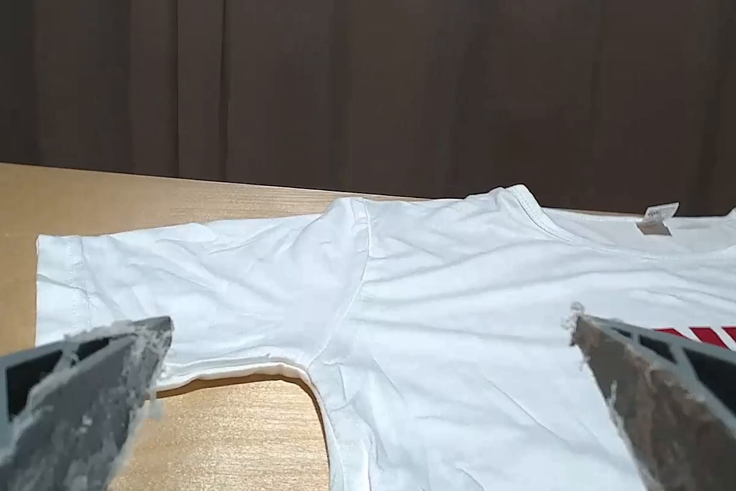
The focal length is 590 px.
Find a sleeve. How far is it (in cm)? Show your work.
Position in the image: (253, 294)
Endpoints: (36, 319), (361, 280)
Apparent size = sqrt((361 - 36)**2 + (319 - 280)**2) = 327 px
Real size ~ 16.6 cm
Distance from the camera = focal length * real size / apparent size = 590 * 16.6 / 327 = 30.0 cm
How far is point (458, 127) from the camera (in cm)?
108.1
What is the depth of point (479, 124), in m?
1.080
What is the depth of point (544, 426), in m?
0.233
